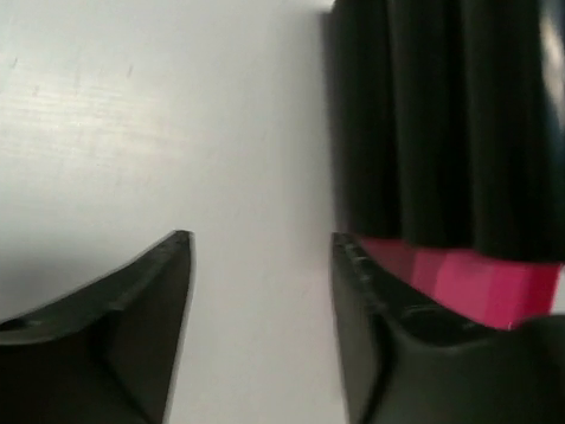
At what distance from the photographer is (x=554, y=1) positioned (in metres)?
0.23

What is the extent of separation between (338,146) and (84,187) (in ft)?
0.65

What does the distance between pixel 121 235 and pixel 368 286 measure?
0.24 metres

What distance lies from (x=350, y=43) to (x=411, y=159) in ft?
0.34

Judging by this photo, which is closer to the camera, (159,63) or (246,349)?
(159,63)

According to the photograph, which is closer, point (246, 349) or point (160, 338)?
point (160, 338)

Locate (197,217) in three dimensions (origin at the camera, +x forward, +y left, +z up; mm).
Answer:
(329, 60, -4)

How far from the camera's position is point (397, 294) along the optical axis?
0.09 meters

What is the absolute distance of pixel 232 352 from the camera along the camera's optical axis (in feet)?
1.16

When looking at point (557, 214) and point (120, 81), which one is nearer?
point (557, 214)

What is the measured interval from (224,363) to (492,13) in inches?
11.30

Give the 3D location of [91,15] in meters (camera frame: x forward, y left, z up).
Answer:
(0.281, 0.119, 0.122)

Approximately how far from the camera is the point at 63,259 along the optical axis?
28.6 cm

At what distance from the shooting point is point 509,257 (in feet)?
0.86

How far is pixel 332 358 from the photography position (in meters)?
0.09

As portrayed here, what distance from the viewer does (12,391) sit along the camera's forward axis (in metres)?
0.05

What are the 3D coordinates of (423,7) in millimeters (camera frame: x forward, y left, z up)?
(284, -88, 127)

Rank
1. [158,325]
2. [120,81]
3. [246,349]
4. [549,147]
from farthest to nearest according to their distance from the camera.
[246,349] > [120,81] > [549,147] > [158,325]

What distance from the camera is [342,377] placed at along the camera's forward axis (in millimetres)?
73

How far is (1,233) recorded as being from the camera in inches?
10.52

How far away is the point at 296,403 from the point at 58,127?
10.92 inches

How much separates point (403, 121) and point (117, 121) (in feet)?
0.61

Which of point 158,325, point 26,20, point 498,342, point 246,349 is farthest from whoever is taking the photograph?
point 246,349
